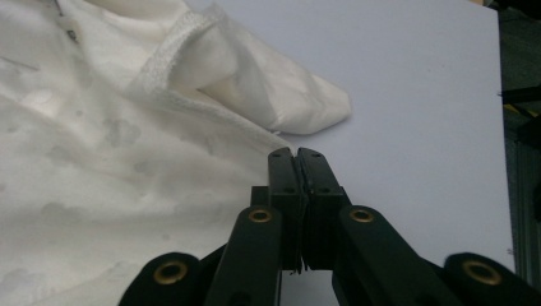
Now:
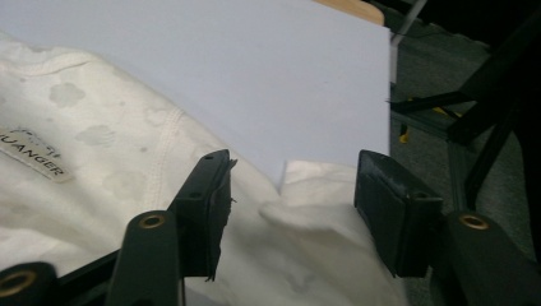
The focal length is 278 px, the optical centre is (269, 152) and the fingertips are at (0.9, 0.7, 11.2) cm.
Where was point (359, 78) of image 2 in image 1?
[466, 67]
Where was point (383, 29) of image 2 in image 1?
[491, 12]
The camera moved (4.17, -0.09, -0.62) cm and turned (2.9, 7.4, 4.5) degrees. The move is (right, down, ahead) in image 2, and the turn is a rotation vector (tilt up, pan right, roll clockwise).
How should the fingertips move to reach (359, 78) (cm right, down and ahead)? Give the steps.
Match in image 1: (466, 67)
Lens distortion: small
Without the rotation = (466, 67) rotated by (-2.9, -7.4, -4.5) degrees = (408, 75)
Disparity in x = 408 - 359 = 49 px
Pixels from centre = 408 - 269 = 139 px
Depth = (focal length * move right - pixels from centre * move ahead) / disparity = (278 * 4.17 - 139 * (-0.62)) / 49 = (1159.26 - (-86.18)) / 49 = 1245.44 / 49 = 25.4 cm
Right of the camera = (x - centre x) * depth / focal length = (359 - 269) * 25.4 / 278 = 8.2 cm
Down from the camera = (y - centre y) * depth / focal length = (78 - 152) * 25.4 / 278 = -6.8 cm
Offset = (right, down, depth) - fingertips = (8.2, -6.8, 25.4) - (0.9, 0.7, 11.2) = (7.3, -7.5, 14.2) cm
Between the fingers? no
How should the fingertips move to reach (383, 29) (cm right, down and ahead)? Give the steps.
Match in image 1: (491, 12)
Lens distortion: small
Without the rotation = (491, 12) rotated by (-2.9, -7.4, -4.5) degrees = (424, 26)
Disparity in x = 424 - 383 = 41 px
Pixels from centre = 424 - 269 = 155 px
Depth = (focal length * move right - pixels from centre * move ahead) / disparity = (278 * 4.17 - 155 * (-0.62)) / 41 = (1159.26 - (-96.1)) / 41 = 1255.36 / 41 = 30.6 cm
Right of the camera = (x - centre x) * depth / focal length = (383 - 269) * 30.6 / 278 = 12.5 cm
Down from the camera = (y - centre y) * depth / focal length = (29 - 152) * 30.6 / 278 = -13.5 cm
Offset = (right, down, depth) - fingertips = (12.5, -13.5, 30.6) - (0.9, 0.7, 11.2) = (11.6, -14.2, 19.4) cm
Between the fingers? no
